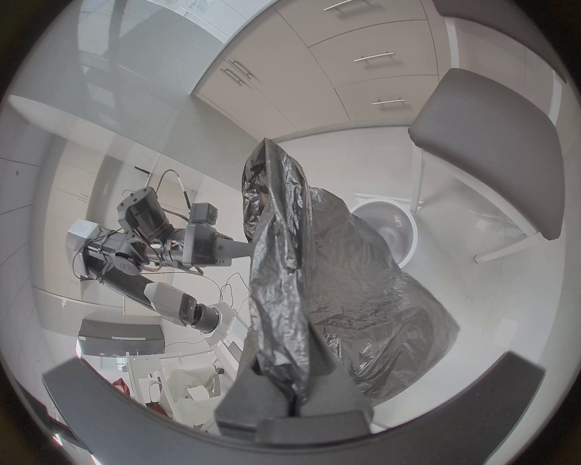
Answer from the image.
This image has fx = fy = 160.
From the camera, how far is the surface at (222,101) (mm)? It's 785 millimetres away.
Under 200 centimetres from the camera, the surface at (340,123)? Yes
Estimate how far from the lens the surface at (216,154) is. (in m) It's 0.987 metres away.
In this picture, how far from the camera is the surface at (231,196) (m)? Roughly 1.515 metres.
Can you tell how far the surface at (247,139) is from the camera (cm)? About 112.5 centimetres from the camera.
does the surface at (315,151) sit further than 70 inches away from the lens No
